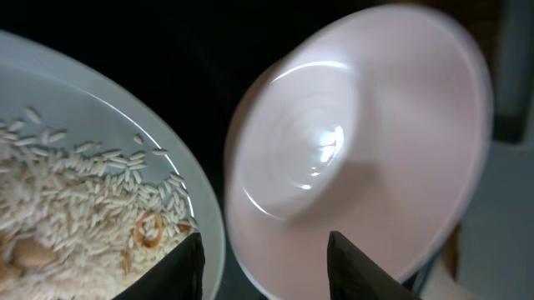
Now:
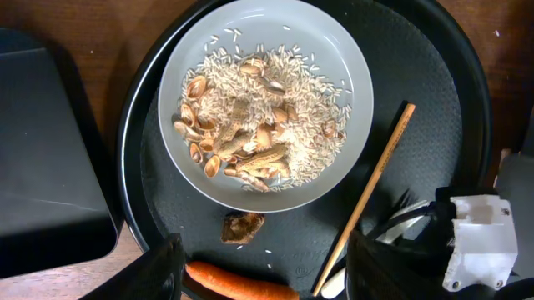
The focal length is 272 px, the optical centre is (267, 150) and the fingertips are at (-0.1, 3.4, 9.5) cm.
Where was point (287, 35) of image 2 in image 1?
out of view
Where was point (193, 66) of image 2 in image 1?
out of view
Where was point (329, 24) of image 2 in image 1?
out of view
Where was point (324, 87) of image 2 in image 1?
[99, 164]
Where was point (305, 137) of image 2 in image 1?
[99, 276]
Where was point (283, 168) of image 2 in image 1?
out of view
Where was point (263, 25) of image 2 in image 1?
out of view
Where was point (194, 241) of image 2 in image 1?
out of view
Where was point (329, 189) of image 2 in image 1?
out of view
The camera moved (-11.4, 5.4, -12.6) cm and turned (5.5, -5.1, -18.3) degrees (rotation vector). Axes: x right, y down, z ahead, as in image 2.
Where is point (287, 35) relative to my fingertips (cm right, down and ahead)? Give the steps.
Same point in image 1: out of view, so can't triangulate
Depth ≈ 23.2 cm
Right of the camera = (x − centre x) × depth / focal length = (287 − 267) × 23.2 / 272 = 1.7 cm
Down from the camera = (y − centre y) × depth / focal length = (35 − 150) × 23.2 / 272 = -9.8 cm
Offset = (right, down, depth) − fingertips = (1.7, -9.8, 23.2) − (-0.1, 3.4, 9.5) = (1.8, -13.2, 13.7) cm
If I closed now, would that point be between the fingertips? no
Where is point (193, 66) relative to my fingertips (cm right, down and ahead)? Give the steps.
Same point in image 1: out of view, so can't triangulate
Depth ≈ 22.7 cm
Right of the camera = (x − centre x) × depth / focal length = (193 − 267) × 22.7 / 272 = -6.2 cm
Down from the camera = (y − centre y) × depth / focal length = (66 − 150) × 22.7 / 272 = -7.0 cm
Offset = (right, down, depth) − fingertips = (-6.2, -7.0, 22.7) − (-0.1, 3.4, 9.5) = (-6.1, -10.4, 13.2) cm
If I closed now, would that point be between the fingertips? no
